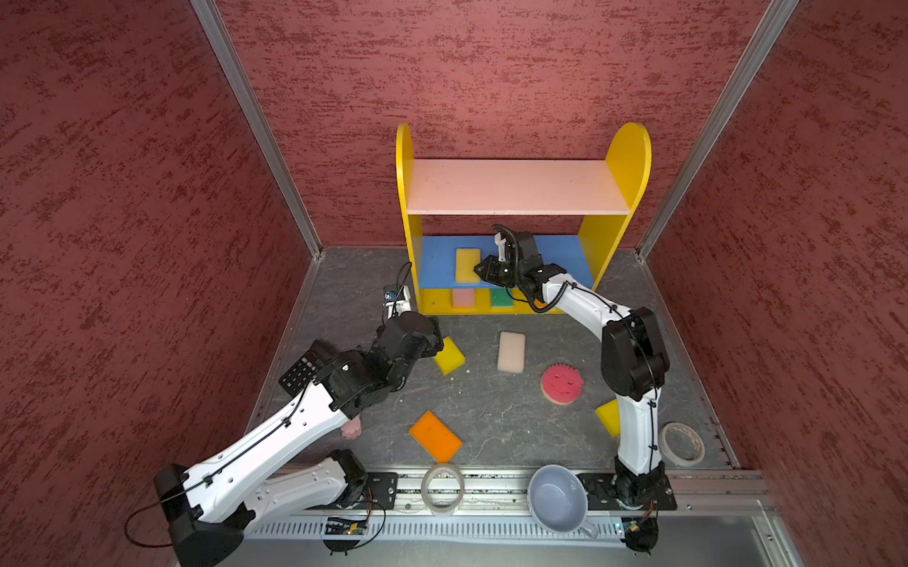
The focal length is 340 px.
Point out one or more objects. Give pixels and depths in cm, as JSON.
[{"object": "orange sponge", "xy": [428, 429], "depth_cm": 82.4}, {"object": "beige white sponge", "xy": [511, 350], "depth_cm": 95.8}, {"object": "beige masking tape roll", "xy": [678, 444], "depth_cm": 82.4}, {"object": "round pink smiley sponge", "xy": [562, 384], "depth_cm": 88.3}, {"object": "black calculator", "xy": [313, 356], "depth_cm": 93.9}]
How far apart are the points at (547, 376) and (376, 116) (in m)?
0.81
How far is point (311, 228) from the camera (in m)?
1.20
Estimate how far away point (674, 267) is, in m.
1.11
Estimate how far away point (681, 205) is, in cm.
107.7
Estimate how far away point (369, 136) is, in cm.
94.3
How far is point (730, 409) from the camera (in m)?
0.87
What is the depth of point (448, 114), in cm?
88.9
